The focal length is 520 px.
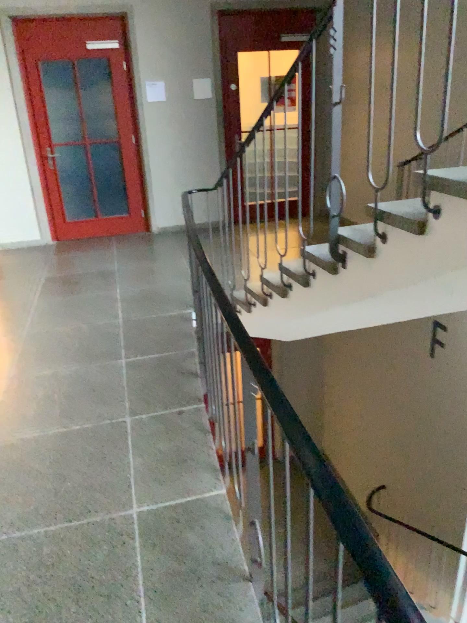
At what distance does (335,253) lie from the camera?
7.86ft

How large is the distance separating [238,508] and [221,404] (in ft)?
1.40

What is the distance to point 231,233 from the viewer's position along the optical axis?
12.0 feet

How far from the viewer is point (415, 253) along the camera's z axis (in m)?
1.89

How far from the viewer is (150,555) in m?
1.90

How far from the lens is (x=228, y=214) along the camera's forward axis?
140 inches

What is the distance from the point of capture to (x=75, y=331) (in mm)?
3824

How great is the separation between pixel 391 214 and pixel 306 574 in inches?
49.0

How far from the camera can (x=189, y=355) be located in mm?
3420

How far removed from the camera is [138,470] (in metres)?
2.35

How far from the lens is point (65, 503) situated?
2.17m

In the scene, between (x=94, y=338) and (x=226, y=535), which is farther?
(x=94, y=338)

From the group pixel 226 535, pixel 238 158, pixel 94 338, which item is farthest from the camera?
pixel 94 338

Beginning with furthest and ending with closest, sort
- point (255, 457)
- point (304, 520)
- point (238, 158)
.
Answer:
point (238, 158) > point (255, 457) > point (304, 520)

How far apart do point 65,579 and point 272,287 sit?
1990mm

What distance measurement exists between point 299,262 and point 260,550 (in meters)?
1.57

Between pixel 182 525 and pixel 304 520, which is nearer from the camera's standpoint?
pixel 304 520

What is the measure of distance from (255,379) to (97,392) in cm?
181

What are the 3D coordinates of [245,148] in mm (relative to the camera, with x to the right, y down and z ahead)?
(80, -946, 3135)

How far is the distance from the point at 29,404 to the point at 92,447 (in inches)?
24.9

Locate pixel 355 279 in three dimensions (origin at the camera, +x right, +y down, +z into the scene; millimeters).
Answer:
(556, -112, 2346)

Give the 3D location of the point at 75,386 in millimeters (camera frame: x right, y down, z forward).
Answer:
(-933, 489, 3074)
